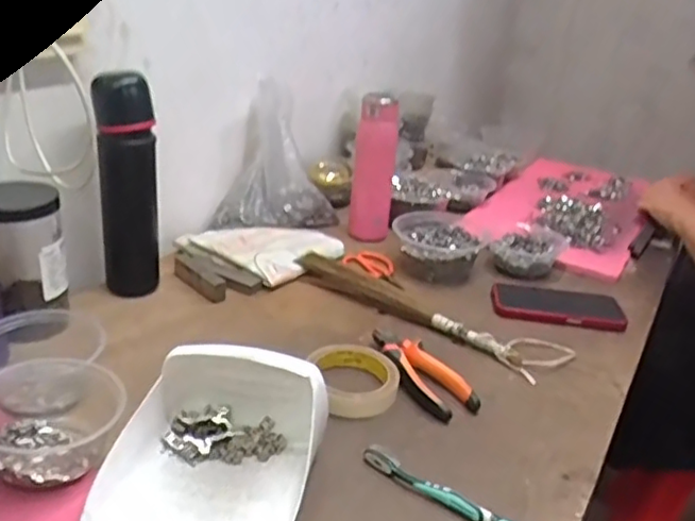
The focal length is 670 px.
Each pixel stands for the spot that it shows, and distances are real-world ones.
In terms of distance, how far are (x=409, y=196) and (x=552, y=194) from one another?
361 mm

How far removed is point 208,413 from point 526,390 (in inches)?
13.15

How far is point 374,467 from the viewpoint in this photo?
0.577m

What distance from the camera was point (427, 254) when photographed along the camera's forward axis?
932 mm

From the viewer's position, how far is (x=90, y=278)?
83.8 centimetres

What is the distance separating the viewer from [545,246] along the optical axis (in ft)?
3.359

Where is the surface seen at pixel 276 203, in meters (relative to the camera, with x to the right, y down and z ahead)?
(-0.108, -0.087, 1.018)

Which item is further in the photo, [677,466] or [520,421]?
[677,466]

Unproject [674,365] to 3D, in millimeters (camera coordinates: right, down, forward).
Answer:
(560, 179, 1140)

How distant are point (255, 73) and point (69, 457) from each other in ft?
2.126

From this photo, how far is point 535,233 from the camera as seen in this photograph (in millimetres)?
1060

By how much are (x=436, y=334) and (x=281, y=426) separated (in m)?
0.268

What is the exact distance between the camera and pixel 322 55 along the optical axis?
4.089 feet

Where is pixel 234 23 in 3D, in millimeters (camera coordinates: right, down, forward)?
(-164, -342, 963)

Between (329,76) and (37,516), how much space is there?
0.987 meters

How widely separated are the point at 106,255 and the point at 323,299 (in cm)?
27.2

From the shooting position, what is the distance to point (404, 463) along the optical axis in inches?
23.04

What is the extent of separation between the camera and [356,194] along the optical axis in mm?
1056

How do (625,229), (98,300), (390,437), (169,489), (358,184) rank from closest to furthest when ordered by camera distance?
(169,489), (390,437), (98,300), (358,184), (625,229)

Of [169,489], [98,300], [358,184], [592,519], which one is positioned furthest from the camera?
[592,519]

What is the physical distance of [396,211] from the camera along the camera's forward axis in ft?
3.508

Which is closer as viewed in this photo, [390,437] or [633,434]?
[390,437]

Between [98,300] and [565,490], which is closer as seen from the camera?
[565,490]
